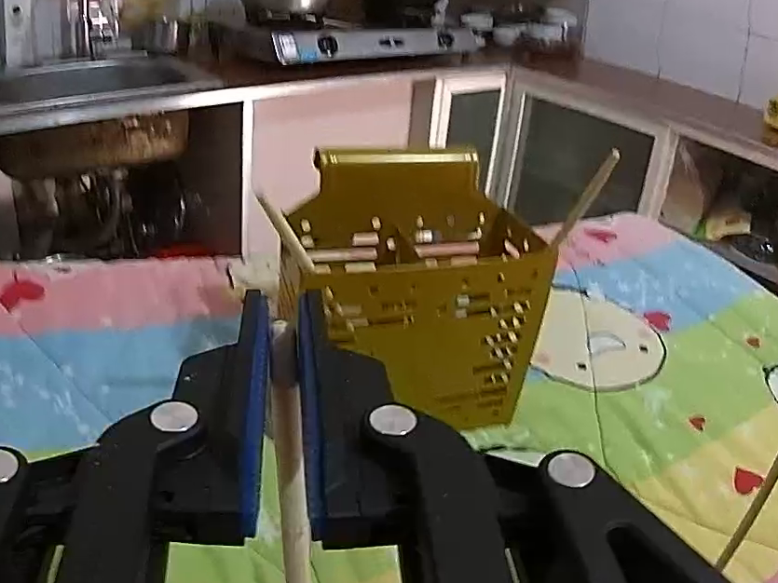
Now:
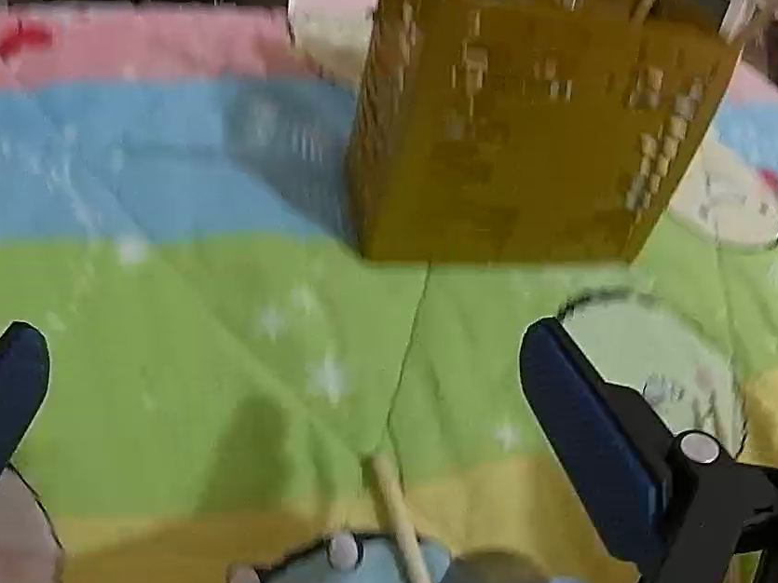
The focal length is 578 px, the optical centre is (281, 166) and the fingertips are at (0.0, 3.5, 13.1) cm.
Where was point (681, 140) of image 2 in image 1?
[519, 332]
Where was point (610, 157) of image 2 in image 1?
[464, 357]
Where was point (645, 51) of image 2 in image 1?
[469, 280]
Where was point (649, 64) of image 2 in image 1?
[475, 288]
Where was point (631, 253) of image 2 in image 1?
[506, 416]
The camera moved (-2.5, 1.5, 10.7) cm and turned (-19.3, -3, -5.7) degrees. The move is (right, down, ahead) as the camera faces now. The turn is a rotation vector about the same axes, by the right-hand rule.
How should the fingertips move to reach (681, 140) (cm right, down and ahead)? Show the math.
In image 1: (519, 332)
Lens distortion: too large to triangulate
Depth by eye ≈ 21.2 cm
Right of the camera ≈ 17.8 cm
Down from the camera ≈ -1.2 cm
From the fingertips = (right, down, depth) - fingertips = (17.8, -1.2, 21.2) - (0.0, 3.5, 13.1) = (17.8, -4.7, 8.1) cm
Between the fingers? no
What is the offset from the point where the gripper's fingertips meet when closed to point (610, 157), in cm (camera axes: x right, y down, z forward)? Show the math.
In image 1: (464, 357)
Lens distortion: too large to triangulate
Depth by eye ≈ 21.5 cm
Right of the camera ≈ 13.9 cm
Down from the camera ≈ -0.4 cm
From the fingertips = (right, down, depth) - fingertips = (13.9, -0.4, 21.5) - (0.0, 3.5, 13.1) = (13.9, -3.9, 8.4) cm
Between the fingers? no
